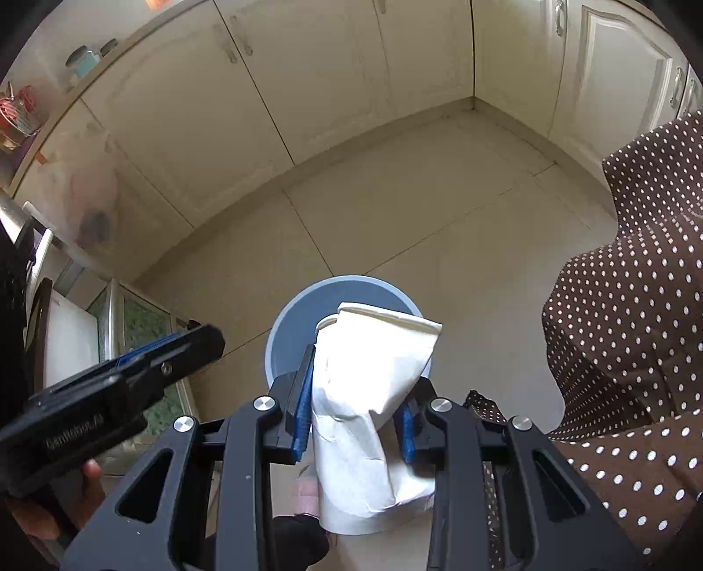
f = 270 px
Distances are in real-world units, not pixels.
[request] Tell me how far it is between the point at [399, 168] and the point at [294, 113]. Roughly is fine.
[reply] Roughly 16 inches.
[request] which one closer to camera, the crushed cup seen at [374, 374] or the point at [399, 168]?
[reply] Closer: the crushed cup seen at [374, 374]
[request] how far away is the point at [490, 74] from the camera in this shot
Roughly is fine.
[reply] Its depth is about 29 inches.
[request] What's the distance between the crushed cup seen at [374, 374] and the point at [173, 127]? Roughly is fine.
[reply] About 33 inches apart.
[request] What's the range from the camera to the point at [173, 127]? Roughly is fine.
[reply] I'd say 22 inches.
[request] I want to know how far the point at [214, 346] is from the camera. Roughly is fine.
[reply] The depth is 5 inches.
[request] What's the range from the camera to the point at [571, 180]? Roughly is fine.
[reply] Its depth is about 28 inches.
